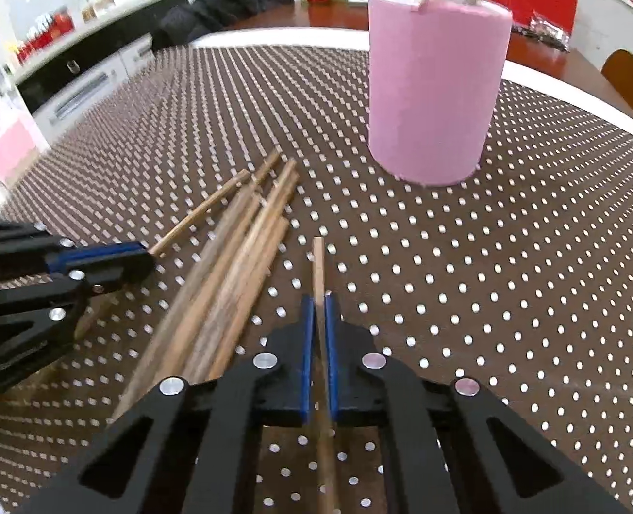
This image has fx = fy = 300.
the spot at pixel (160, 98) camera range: 29 centimetres
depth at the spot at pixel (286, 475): 10 centimetres
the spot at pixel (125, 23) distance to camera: 70 centimetres
